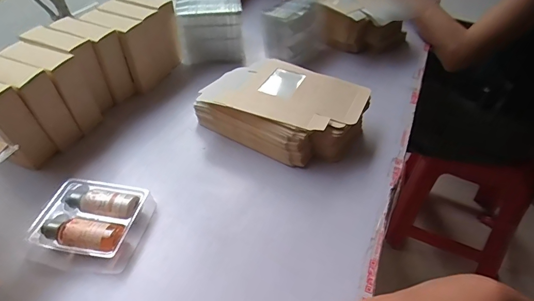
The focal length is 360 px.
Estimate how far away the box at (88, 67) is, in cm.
49.1
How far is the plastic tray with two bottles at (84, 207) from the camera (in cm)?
36.8
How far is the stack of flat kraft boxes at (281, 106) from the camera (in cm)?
48.1
